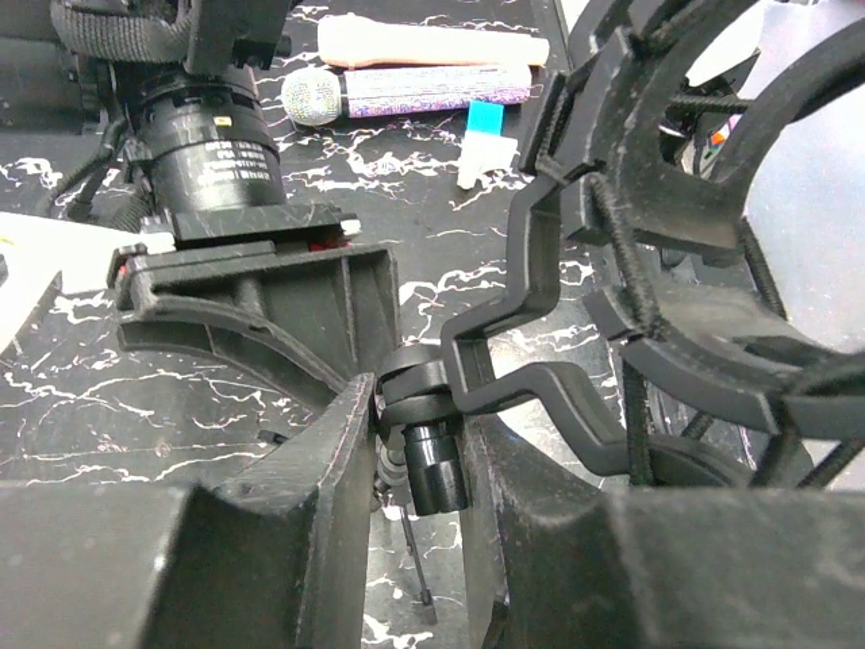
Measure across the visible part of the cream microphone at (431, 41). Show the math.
Physical size ≈ 23.6 cm
Opposite edges: (318, 41), (546, 41)
Apparent size = 546 - 318 = 228 px
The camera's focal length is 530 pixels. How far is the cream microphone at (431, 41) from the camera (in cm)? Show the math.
Depth = focal length × physical size / apparent size = 530 × 23.6 / 228 = 54.9 cm
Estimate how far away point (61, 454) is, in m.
0.389
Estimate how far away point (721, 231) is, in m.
0.104
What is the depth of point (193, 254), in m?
0.185
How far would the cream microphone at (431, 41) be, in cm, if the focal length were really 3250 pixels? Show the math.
Depth = focal length × physical size / apparent size = 3250 × 23.6 / 228 = 336.4 cm
